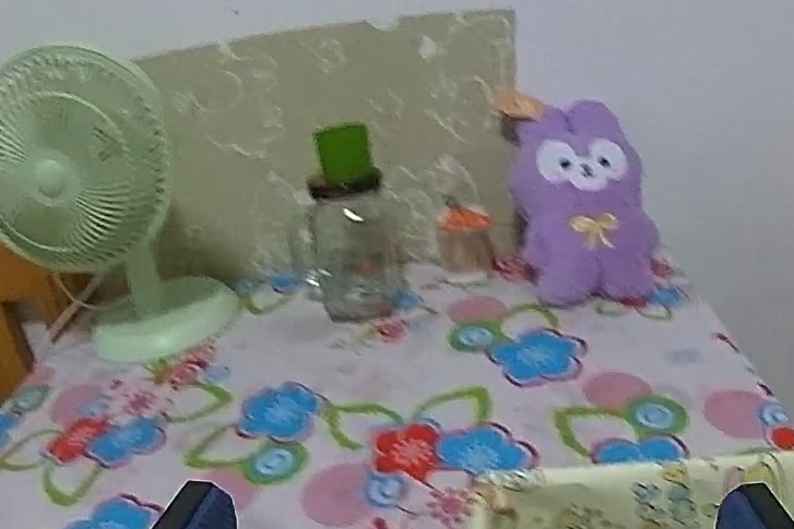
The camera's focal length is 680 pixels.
Find the green desk fan. Give the pixel, then the depth in millimetres. If something is missing from the image, reply "missing". (71,184), 491 mm
The purple plush — how wide is it in reality, in millimetres? Roughly is fine. If something is missing from the image, reply "missing". 131 mm
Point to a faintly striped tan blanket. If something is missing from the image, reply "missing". missing
Where in the image can you see a small orange-lidded jar? If something is missing from the image, reply "missing". (464,244)
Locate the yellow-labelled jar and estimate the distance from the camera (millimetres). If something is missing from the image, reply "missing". missing
